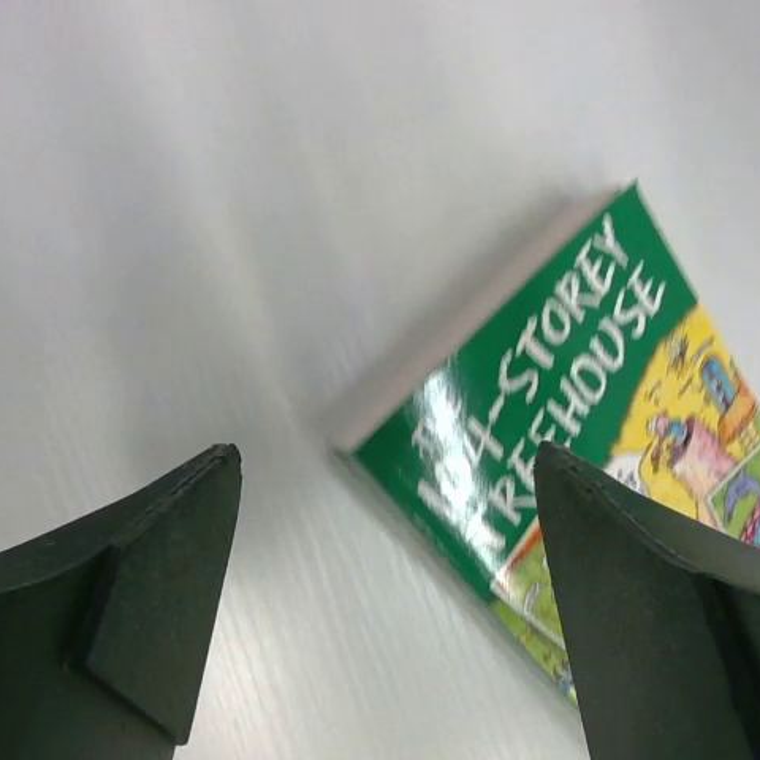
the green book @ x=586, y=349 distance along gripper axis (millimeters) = 57
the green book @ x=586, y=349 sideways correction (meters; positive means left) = -0.07
